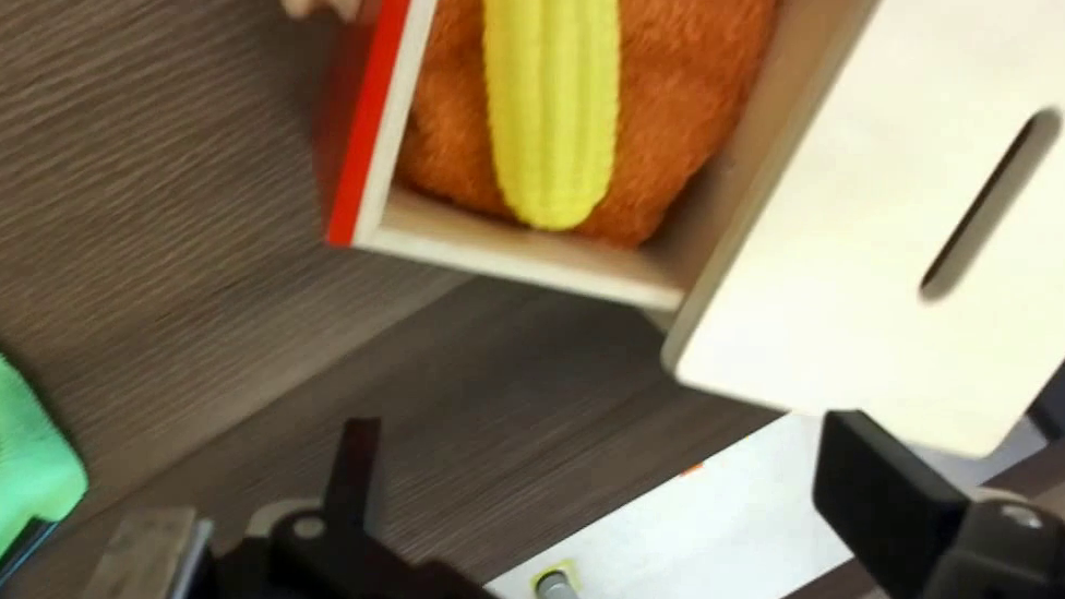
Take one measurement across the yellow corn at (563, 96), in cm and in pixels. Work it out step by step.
Physical span ≈ 3.9 cm
Edges: (488, 96), (618, 96)
Apparent span = 618 - 488 = 130 px
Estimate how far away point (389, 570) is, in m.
0.100
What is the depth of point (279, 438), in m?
0.359
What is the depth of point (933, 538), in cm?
12.2
